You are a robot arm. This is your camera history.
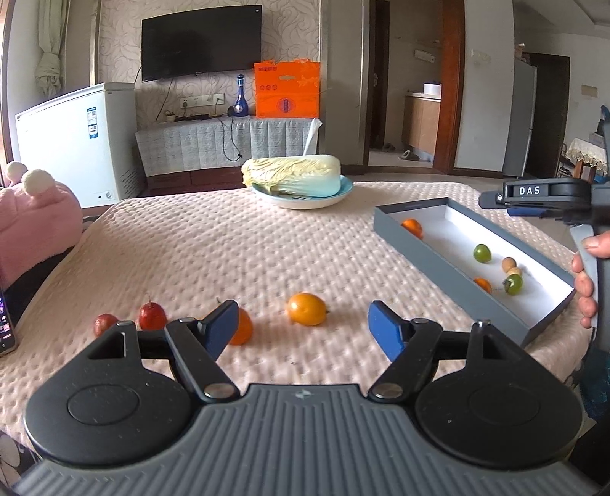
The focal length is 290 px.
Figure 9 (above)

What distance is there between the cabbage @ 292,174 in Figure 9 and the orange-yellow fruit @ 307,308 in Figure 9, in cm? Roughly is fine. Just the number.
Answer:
33
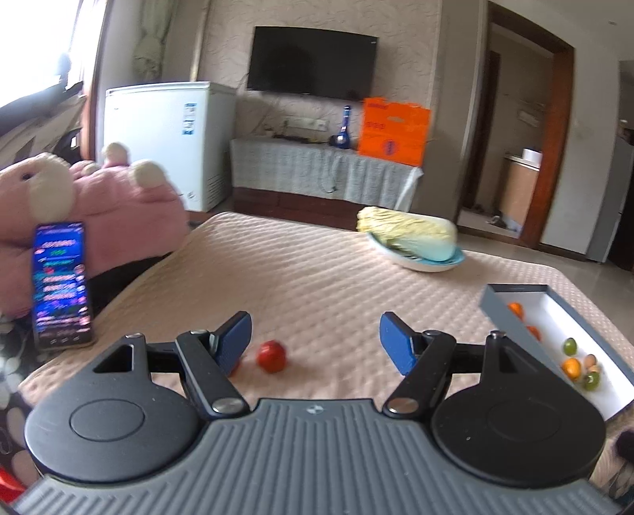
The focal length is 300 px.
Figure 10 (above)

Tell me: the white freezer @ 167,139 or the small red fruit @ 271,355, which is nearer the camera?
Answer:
small red fruit
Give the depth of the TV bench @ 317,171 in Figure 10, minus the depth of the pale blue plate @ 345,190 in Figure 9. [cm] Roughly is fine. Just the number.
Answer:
128
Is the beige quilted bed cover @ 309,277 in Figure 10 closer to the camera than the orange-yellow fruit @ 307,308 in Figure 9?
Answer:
no
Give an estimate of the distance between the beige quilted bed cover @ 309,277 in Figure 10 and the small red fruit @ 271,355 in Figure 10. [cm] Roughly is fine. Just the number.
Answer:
20
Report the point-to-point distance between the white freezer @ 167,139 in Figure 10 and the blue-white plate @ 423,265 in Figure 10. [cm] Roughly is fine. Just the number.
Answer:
171
